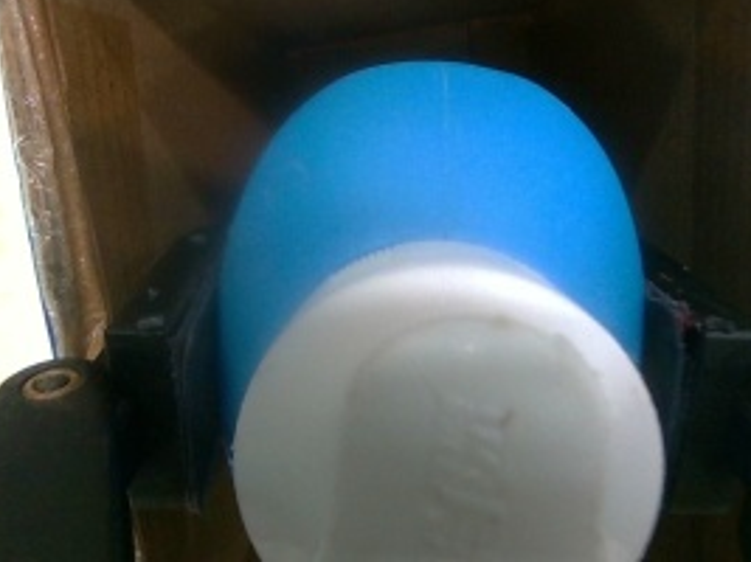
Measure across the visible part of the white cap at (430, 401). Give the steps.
True span ≈ 3.8 cm
Opposite edges: (246, 401), (648, 401)
Span in the image = 648 - 246 = 402 px
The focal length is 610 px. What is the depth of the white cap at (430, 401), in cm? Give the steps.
Distance from the camera = focal length · true span / span in the image = 610 · 3.8 / 402 = 5.8 cm
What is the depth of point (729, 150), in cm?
8.9
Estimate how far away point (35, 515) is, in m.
0.05
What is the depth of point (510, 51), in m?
0.22
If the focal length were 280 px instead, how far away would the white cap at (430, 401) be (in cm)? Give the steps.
Distance from the camera = focal length · true span / span in the image = 280 · 3.8 / 402 = 2.6 cm
